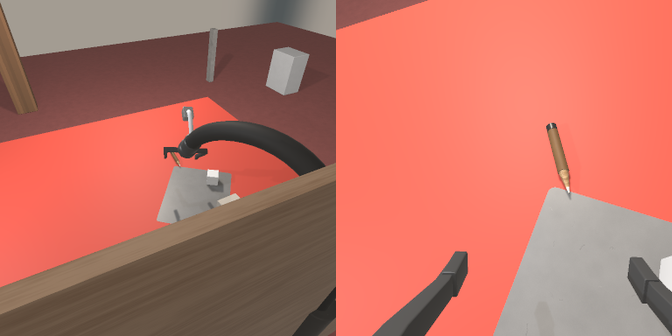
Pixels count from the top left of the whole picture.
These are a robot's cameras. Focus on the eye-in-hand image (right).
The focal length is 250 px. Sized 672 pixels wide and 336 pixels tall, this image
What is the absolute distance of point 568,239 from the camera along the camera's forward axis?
0.283 metres

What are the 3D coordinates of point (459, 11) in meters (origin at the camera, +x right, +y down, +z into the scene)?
(-0.090, -0.331, 0.546)

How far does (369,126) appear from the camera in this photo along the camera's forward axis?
1.481 ft

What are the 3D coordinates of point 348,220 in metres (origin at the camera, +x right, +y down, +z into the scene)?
(-0.216, 0.076, 0.375)

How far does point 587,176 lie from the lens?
0.311 m

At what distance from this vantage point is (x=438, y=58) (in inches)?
19.33

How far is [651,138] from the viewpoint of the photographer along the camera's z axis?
31.1 cm

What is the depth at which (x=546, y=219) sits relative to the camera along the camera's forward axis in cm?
30.0

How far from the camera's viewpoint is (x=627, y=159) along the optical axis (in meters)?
0.307

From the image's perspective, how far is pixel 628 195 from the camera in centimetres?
28.7

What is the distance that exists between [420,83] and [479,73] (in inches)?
4.35

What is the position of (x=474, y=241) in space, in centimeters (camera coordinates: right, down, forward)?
(-3.5, 9.3, 31.3)

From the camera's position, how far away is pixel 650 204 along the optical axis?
27.5cm
